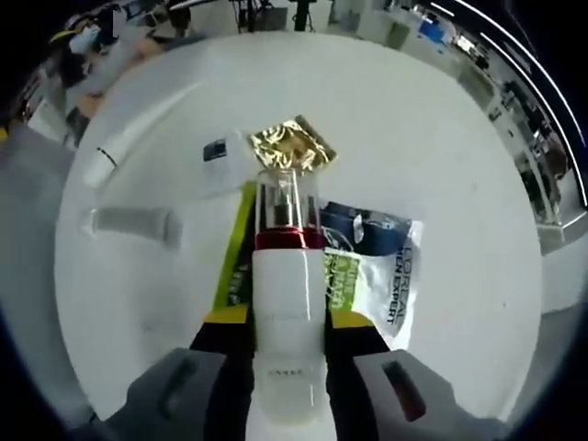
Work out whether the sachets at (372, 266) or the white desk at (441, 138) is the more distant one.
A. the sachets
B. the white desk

B

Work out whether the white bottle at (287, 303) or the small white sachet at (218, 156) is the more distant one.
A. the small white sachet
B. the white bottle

A

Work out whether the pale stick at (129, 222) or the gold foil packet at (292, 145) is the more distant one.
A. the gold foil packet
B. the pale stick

A

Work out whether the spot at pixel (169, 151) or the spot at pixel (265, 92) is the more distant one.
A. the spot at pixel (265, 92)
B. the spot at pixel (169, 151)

A

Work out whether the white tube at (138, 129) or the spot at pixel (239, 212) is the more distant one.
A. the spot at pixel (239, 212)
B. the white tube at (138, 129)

B

